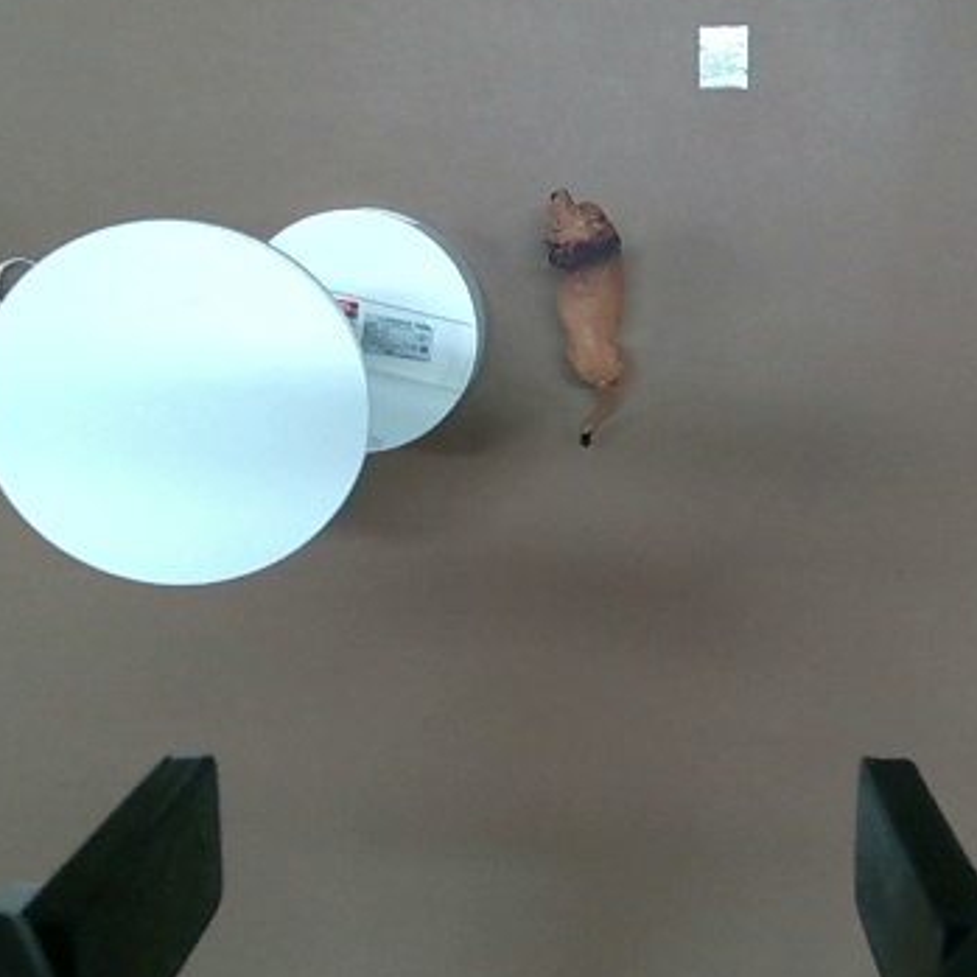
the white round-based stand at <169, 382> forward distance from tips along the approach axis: 17 centimetres.
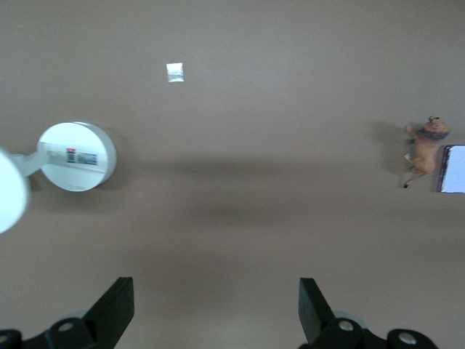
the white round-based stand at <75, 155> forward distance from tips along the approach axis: 32 centimetres.
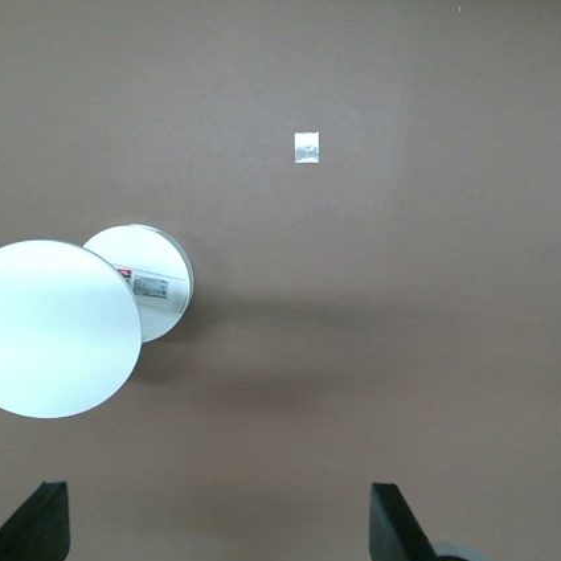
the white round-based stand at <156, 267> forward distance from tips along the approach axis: 35 centimetres.
